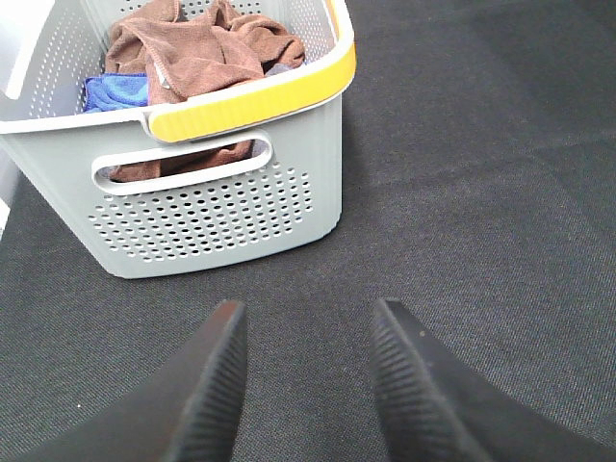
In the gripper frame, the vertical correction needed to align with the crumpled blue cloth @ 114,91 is 1.1 cm up.
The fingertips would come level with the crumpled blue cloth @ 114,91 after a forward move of 40.3 cm.
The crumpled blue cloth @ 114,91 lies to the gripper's left.
